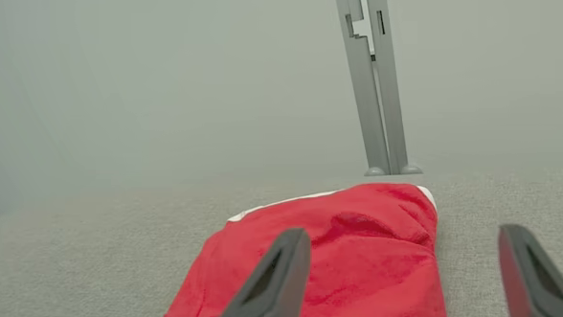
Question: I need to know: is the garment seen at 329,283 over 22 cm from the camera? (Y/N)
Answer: Y

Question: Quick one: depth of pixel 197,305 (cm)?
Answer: Estimated at 30.2 cm.

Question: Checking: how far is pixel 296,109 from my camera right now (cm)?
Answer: That's 86.8 cm.

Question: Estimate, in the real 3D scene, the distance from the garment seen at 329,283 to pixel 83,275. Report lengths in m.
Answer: It comes to 0.255 m.

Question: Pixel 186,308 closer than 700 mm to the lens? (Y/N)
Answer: Y

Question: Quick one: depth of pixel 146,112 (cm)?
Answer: Somewhere near 99.6 cm.

